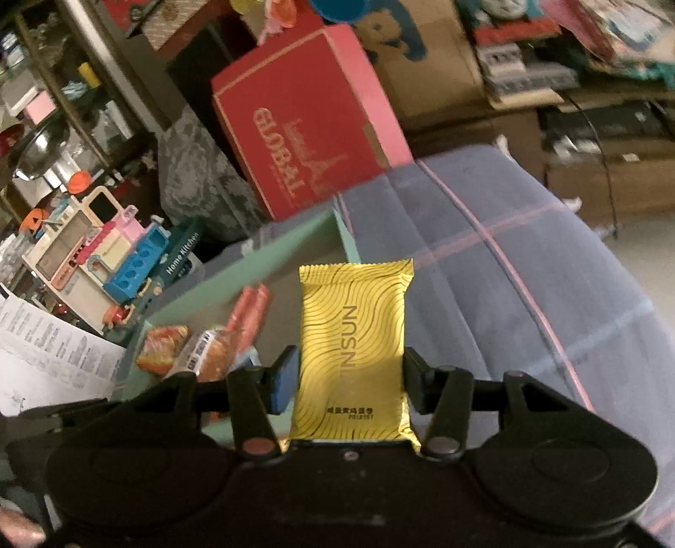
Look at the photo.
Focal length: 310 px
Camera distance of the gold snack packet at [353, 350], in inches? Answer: Looks like 5.5 in.
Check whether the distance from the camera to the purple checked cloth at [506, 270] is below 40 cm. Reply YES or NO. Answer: YES
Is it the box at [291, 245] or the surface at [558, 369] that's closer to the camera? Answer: It's the surface at [558, 369].
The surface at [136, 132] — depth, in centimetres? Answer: About 107.0 cm from the camera.
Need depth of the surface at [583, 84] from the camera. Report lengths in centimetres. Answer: Depth: 41.2 cm.
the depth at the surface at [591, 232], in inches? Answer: The camera is 10.7 in from the surface at [591, 232].
